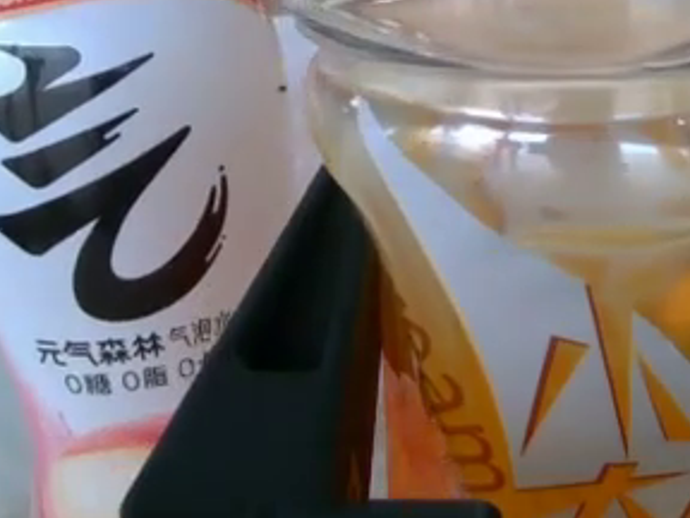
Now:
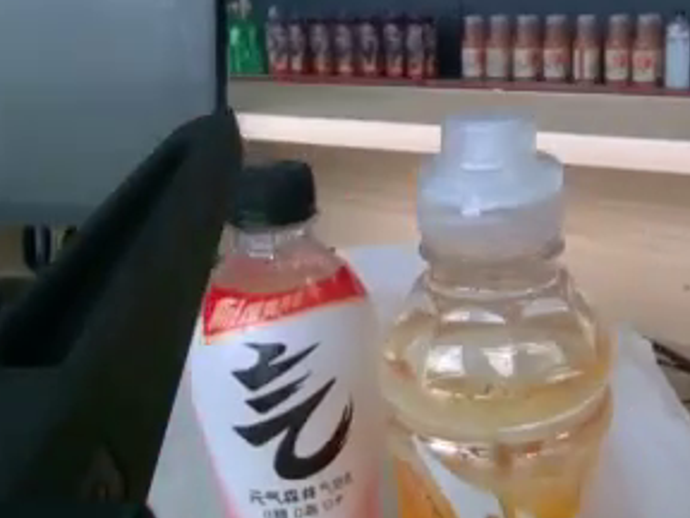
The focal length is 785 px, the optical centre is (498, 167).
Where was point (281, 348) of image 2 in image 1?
[71, 59]
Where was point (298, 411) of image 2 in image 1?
[113, 186]
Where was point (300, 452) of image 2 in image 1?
[124, 268]
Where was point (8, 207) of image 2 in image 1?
out of view
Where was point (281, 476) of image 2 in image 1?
[90, 312]
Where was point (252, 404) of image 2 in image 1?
[17, 167]
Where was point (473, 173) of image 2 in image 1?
out of view
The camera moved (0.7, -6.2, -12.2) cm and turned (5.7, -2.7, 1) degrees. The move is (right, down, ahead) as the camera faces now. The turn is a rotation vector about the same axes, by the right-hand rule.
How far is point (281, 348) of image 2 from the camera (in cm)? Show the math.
Same point in image 1: (71, 59)
Lens distortion: small
Corrected for the turn = (71, 59) rotated by (-5.7, 2.7, -1) degrees = (120, 146)
Shift in y = 146 - 348 = -202 px
Pixels from centre = 146 - 167 = -21 px
Depth = (focal length * move down - pixels from centre * move ahead) / shift = (785 * (-6.2) - (-21) * (-12.2)) / (-202) = (-4867 - 256.2) / (-202) = -5123.2 / (-202) = 25.4 cm
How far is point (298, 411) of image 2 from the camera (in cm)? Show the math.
Same point in image 1: (113, 186)
Lens distortion: small
Corrected for the turn = (113, 186) rotated by (-5.7, 2.7, -1) degrees = (156, 270)
Shift in x = 156 - 298 = -142 px
Pixels from centre = 156 - 498 = -342 px
Depth = (focal length * move right - pixels from centre * move ahead) / shift = (785 * 0.7 - (-342) * (-12.2)) / (-142) = (549.5 - 4172.4) / (-142) = -3622.9 / (-142) = 25.5 cm
